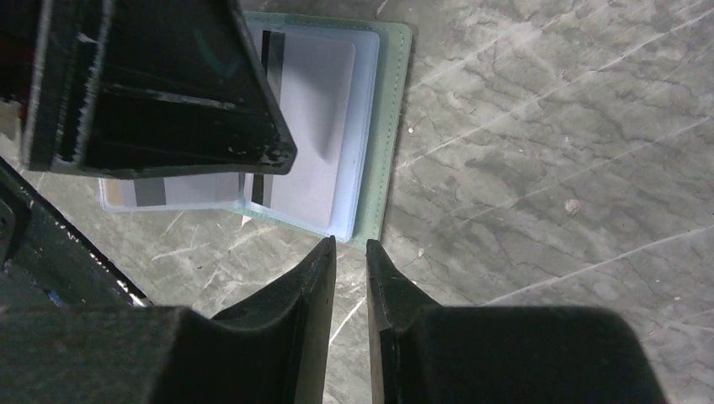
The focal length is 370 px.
the spot at <22, 45> depth (from camera): 9 centimetres
camera-to-spot at <82, 169> distance: 9 centimetres
which nearer the spot at <594, 206> vs the spot at <222, 271>: The spot at <594, 206>
the spot at <530, 172> z distance from camera: 15 centimetres
